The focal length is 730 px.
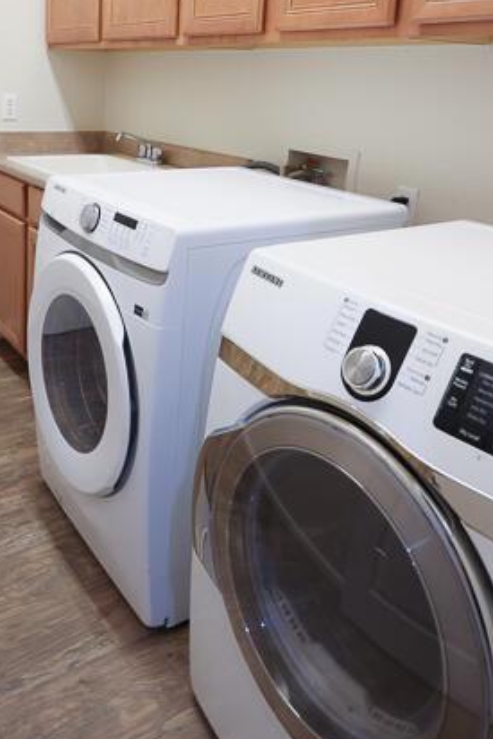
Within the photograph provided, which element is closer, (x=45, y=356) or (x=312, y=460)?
(x=312, y=460)

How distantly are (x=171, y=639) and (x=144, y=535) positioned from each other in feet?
1.01

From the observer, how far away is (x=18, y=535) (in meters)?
1.98

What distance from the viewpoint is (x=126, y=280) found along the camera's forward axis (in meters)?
1.46

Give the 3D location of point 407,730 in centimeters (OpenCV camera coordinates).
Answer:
(19, 44, 94)

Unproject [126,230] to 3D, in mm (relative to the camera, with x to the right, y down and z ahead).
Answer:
(-245, -284, 1458)

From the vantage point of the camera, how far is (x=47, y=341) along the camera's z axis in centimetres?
184

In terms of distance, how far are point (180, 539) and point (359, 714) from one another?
0.64m

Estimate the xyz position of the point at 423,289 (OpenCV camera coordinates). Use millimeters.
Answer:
(231, -107, 983)

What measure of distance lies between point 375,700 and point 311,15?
1414 mm

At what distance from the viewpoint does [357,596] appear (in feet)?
3.43

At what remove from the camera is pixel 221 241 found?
1.38 metres

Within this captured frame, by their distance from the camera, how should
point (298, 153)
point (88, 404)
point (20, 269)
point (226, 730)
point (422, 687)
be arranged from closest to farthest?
point (422, 687)
point (226, 730)
point (88, 404)
point (298, 153)
point (20, 269)

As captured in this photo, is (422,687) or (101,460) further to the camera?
(101,460)

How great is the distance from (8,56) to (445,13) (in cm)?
218

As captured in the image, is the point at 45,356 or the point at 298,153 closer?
the point at 45,356

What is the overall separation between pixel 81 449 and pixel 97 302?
0.42m

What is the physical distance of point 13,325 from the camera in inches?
113

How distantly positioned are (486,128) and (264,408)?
1.01 m

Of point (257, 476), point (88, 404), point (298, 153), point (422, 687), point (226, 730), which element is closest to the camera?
point (422, 687)

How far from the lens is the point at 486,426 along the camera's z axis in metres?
0.77

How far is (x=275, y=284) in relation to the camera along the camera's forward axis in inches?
41.8

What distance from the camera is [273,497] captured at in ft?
3.69
